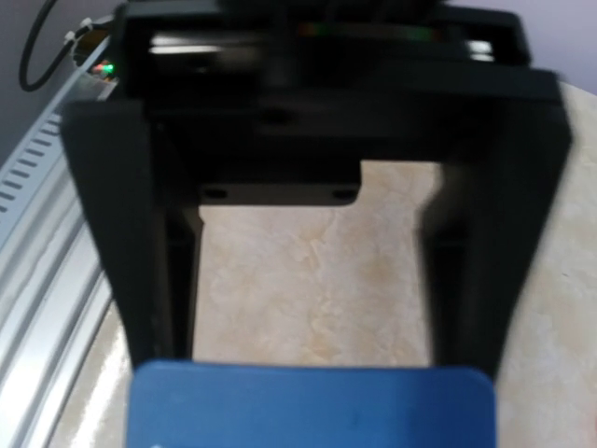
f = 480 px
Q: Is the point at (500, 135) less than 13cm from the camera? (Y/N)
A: Y.
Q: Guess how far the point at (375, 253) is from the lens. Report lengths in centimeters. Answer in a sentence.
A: The camera sees the point at (375, 253) at a depth of 34.7cm.
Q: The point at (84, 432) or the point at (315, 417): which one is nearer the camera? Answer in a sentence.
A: For the point at (84, 432) versus the point at (315, 417), closer to the camera is the point at (315, 417).
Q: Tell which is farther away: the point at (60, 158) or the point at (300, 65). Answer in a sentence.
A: Out of the point at (60, 158) and the point at (300, 65), the one further from the camera is the point at (60, 158).
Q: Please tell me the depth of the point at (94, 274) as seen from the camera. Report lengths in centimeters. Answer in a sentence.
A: The point at (94, 274) has a depth from the camera of 30.5cm.
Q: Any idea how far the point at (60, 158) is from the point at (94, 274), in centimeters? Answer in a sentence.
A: The Euclidean distance from the point at (60, 158) to the point at (94, 274) measures 10.6cm.
